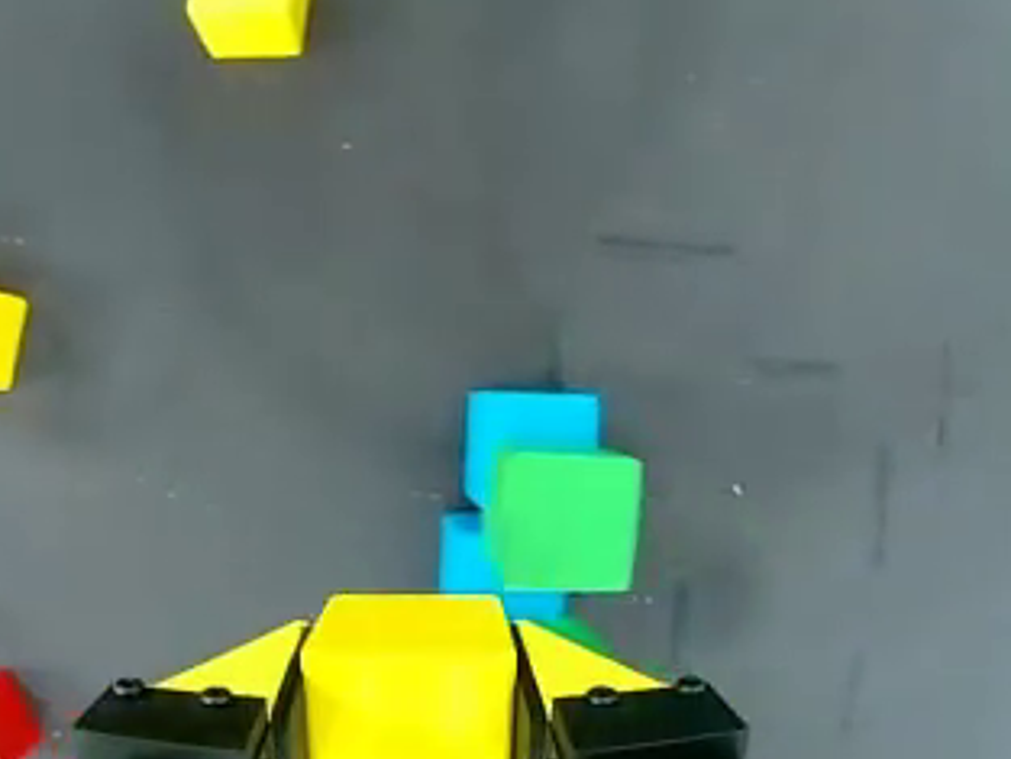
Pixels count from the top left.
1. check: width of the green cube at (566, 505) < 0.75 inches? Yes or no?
No
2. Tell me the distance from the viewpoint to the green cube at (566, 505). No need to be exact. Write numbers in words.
Five inches
